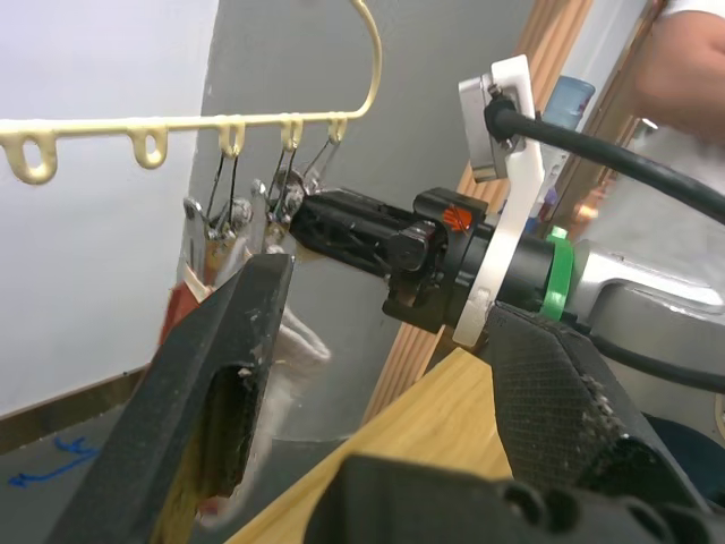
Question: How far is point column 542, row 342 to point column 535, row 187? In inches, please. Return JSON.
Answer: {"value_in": 3.6}

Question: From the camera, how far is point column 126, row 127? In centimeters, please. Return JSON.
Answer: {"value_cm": 11.0}

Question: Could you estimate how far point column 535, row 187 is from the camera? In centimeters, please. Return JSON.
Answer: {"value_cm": 15.5}

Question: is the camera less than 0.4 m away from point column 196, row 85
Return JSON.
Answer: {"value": false}

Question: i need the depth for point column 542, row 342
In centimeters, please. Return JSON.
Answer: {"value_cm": 8.0}

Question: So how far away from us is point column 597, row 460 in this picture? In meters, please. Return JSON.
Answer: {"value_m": 0.061}

